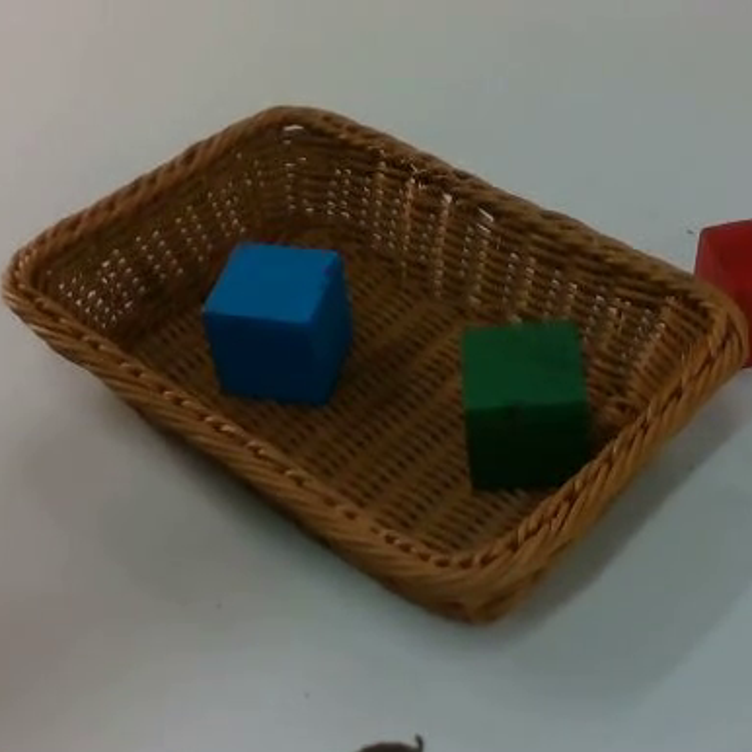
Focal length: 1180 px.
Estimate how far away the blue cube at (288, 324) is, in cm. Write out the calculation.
Actual span ~ 7.2 cm
Edges: (202, 317), (352, 330)
Span in pixels = sqrt((352 - 202)**2 + (330 - 317)**2) = 151 px
Depth = focal length * actual span / span in pixels = 1180 * 7.2 / 151 = 56.3 cm
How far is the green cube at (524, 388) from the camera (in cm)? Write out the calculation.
Actual span ~ 6.9 cm
Edges: (518, 323), (533, 486)
Span in pixels = sqrt((533 - 518)**2 + (486 - 323)**2) = 164 px
Depth = focal length * actual span / span in pixels = 1180 * 6.9 / 164 = 49.6 cm
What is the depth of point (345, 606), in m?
0.481
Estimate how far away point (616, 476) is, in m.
0.438
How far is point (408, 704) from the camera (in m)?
0.450
